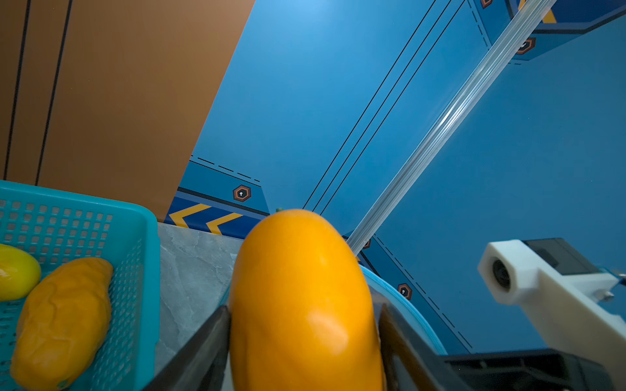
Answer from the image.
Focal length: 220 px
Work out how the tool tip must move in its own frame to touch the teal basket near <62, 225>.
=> left: 32.0 cm, then down: 7.9 cm, then forward: 17.5 cm
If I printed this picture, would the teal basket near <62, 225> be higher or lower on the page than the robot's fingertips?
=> higher
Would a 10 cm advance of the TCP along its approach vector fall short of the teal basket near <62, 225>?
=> yes
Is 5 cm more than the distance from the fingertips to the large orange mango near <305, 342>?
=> yes
